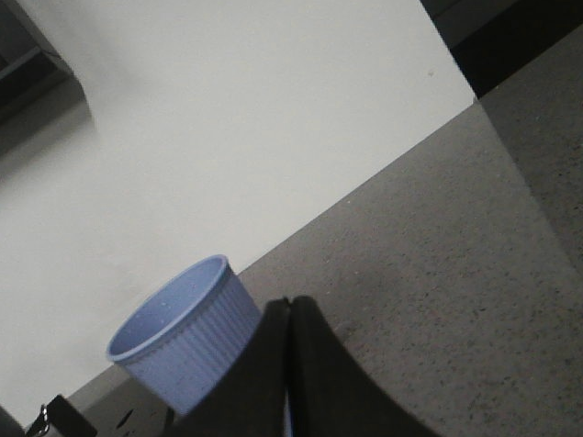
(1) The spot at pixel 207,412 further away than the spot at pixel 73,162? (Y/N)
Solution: N.
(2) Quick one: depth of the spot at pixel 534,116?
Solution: 45.9 cm.
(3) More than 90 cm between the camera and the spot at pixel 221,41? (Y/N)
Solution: N.
